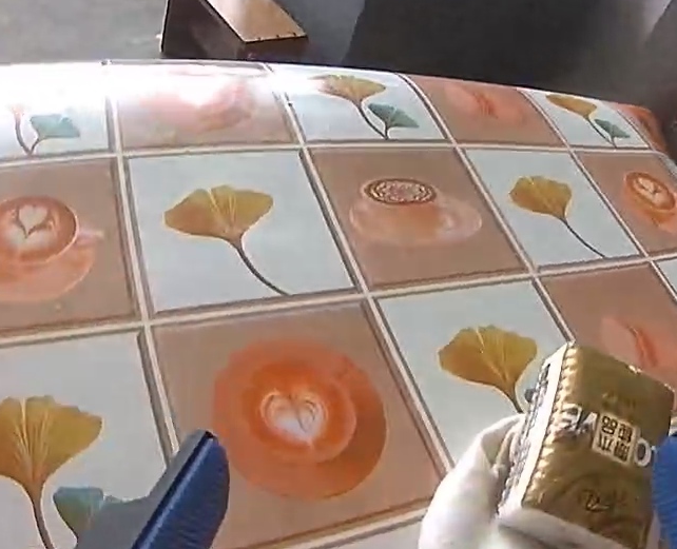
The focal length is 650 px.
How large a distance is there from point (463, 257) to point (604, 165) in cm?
16.9

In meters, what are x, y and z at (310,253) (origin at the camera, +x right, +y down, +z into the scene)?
(-0.012, -0.009, 0.289)

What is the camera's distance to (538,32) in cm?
117.1

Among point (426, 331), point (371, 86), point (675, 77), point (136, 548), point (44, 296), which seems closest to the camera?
point (136, 548)

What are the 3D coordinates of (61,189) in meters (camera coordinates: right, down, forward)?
(-0.126, -0.038, 0.274)

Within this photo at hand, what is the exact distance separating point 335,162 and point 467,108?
0.398 feet

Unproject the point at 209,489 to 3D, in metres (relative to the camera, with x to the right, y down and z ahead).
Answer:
(-0.022, 0.035, 0.102)

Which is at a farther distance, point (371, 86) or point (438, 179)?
point (371, 86)

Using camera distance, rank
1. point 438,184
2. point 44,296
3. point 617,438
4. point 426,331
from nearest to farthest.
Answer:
point 617,438, point 44,296, point 426,331, point 438,184

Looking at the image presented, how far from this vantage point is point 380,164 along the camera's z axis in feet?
1.131

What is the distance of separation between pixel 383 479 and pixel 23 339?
14.3cm

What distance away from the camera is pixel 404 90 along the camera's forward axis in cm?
40.2

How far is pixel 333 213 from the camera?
1.018 ft

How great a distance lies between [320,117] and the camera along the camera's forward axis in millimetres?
358

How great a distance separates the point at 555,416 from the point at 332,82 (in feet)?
0.831

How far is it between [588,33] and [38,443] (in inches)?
53.88

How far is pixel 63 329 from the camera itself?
230 millimetres

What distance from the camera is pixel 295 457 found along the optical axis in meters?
0.223

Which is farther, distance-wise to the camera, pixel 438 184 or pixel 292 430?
pixel 438 184

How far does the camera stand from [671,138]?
1.345 meters

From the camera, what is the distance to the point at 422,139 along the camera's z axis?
37.1 cm

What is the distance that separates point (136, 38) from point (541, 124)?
102.0cm

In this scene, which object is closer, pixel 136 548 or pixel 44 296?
pixel 136 548
